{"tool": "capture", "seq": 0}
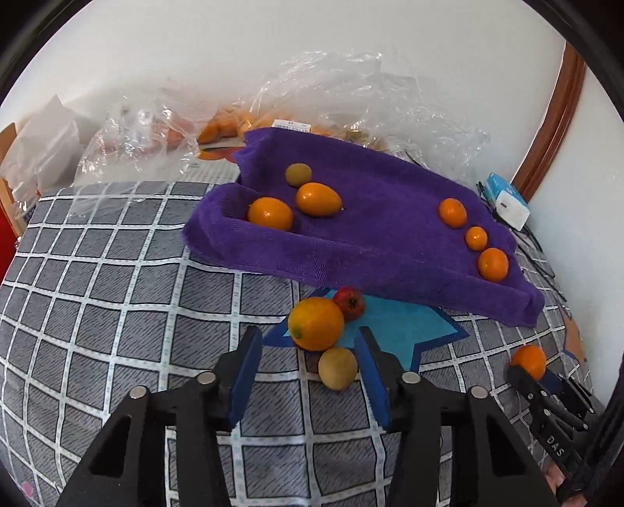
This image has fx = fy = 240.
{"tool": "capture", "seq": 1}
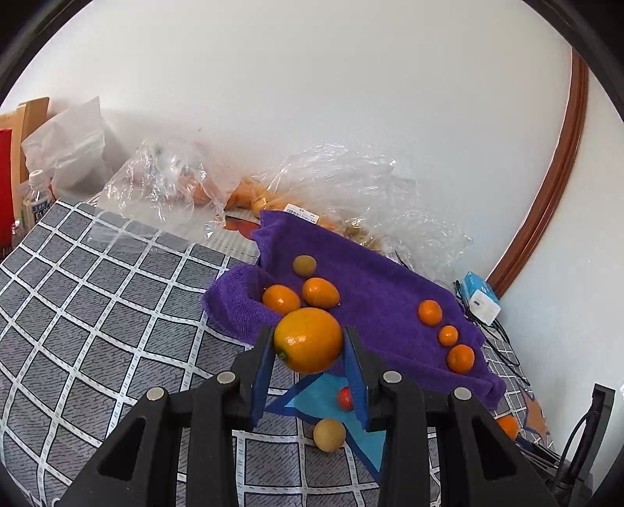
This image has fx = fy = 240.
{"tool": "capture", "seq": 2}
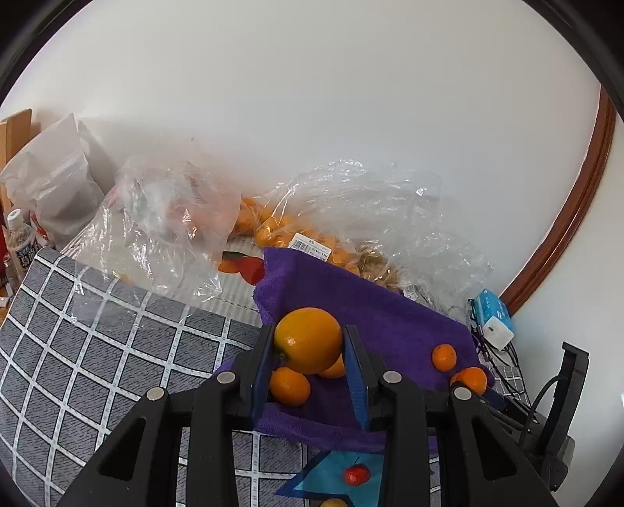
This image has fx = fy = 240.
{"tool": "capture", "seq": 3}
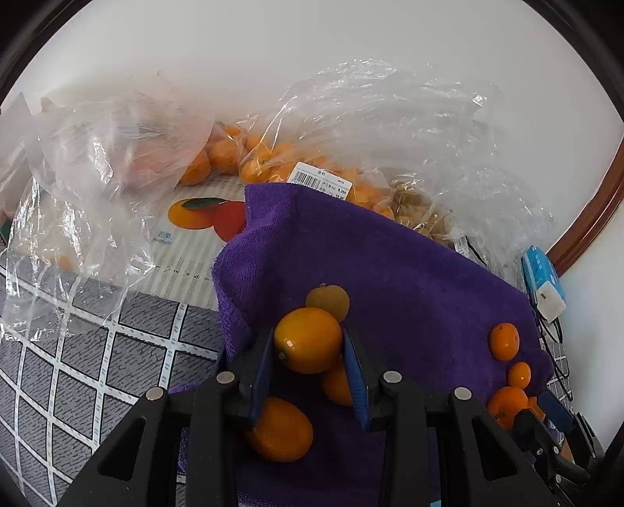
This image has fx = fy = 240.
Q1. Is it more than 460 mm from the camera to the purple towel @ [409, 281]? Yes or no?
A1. no

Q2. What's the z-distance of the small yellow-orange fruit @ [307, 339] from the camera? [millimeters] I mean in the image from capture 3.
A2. approximately 103 mm

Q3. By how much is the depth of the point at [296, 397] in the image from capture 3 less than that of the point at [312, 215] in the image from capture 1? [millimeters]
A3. 257 mm

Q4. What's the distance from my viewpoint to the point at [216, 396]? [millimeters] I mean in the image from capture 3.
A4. approximately 65 mm

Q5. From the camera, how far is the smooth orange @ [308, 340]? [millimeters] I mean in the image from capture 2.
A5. approximately 104 mm

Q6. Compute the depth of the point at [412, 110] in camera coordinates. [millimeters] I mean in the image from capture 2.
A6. approximately 300 mm

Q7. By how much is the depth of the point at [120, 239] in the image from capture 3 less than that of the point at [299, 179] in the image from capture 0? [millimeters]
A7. 113 mm

